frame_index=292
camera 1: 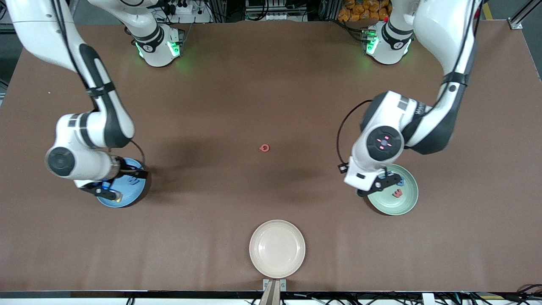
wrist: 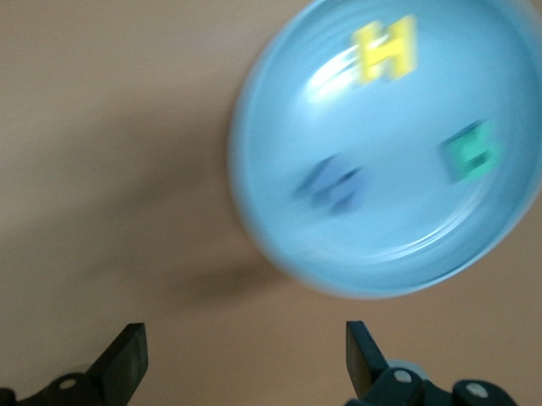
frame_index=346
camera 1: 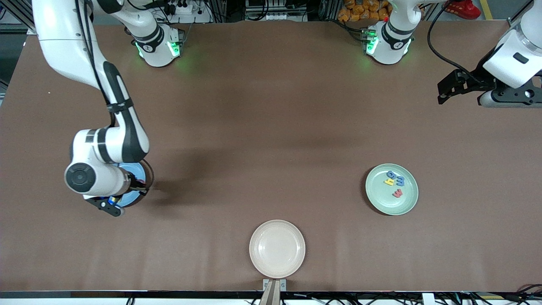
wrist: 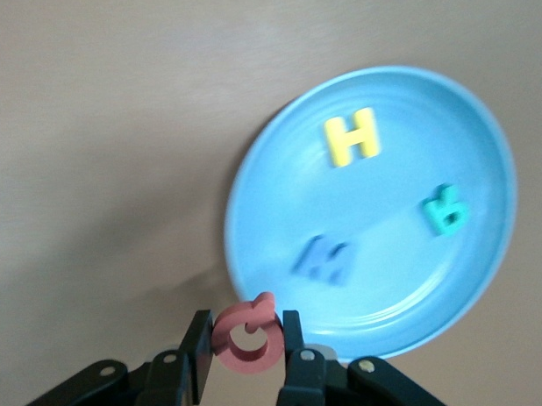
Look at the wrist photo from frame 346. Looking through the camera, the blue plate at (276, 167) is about 21.4 centimeters away.
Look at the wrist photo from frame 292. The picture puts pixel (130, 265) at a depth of 23.7 centimeters.
